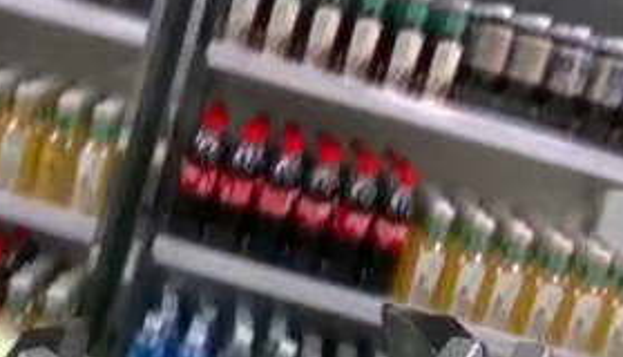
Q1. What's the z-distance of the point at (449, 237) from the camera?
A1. Looks like 1226 millimeters.

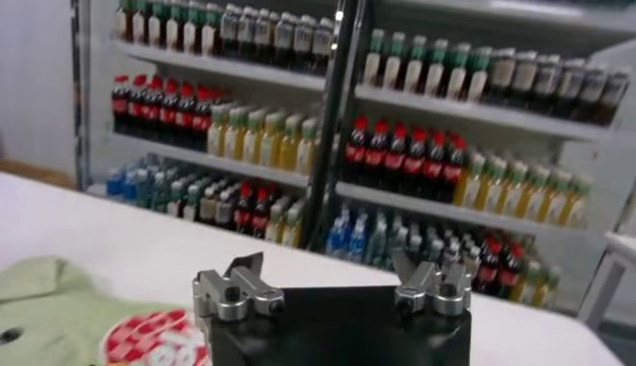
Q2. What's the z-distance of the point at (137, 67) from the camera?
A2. Looks like 1685 millimeters.

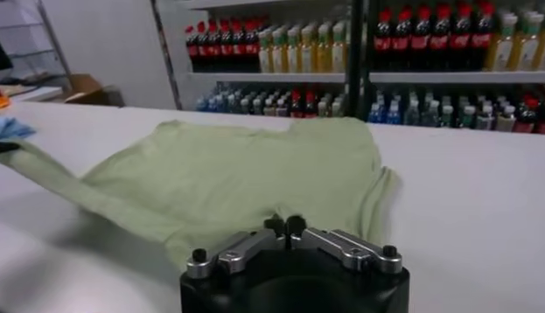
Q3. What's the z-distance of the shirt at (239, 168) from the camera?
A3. Looks like 560 millimeters.

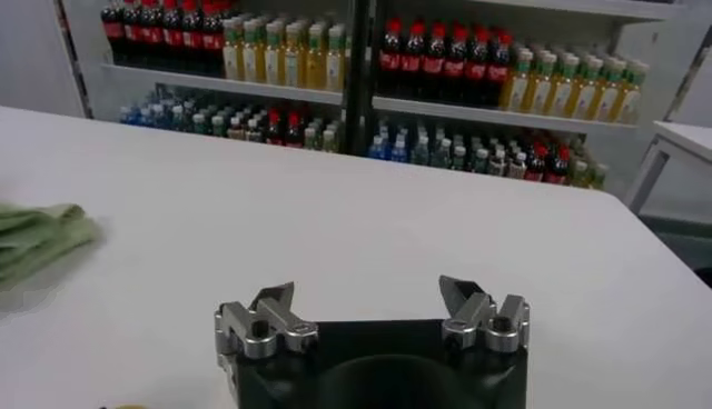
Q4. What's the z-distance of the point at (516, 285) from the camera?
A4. Looks like 393 millimeters.

